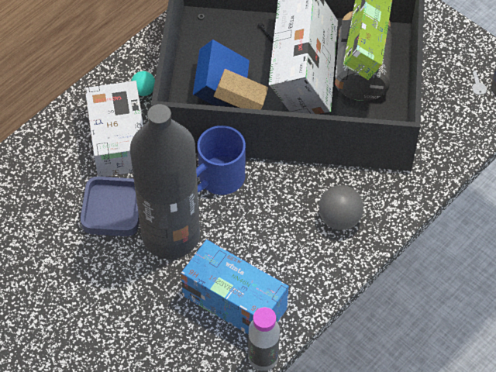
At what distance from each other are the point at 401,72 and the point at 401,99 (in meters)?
0.06

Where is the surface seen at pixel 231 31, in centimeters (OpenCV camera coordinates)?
(-2.8, -25.7, 210.5)

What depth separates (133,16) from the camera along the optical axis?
2295mm

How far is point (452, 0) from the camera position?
3.00 m

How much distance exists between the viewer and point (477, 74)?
2.06 meters

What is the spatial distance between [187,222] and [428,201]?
38.5 cm

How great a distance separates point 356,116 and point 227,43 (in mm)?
255

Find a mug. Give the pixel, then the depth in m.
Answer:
(221,151), 1.960 m

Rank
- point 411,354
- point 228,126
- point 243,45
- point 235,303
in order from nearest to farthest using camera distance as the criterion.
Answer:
point 235,303 → point 228,126 → point 243,45 → point 411,354

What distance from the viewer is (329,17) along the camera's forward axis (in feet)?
6.73

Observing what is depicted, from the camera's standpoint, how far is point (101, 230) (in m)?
1.89

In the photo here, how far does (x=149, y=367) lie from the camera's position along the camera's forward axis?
5.860 ft

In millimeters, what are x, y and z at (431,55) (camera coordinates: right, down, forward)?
(302, -215, 2084)

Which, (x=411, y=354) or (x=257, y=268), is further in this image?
(x=411, y=354)

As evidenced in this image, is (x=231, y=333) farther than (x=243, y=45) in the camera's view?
No

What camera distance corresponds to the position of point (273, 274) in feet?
6.12

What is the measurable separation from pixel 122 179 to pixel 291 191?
0.26 meters

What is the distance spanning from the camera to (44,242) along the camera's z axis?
1893mm
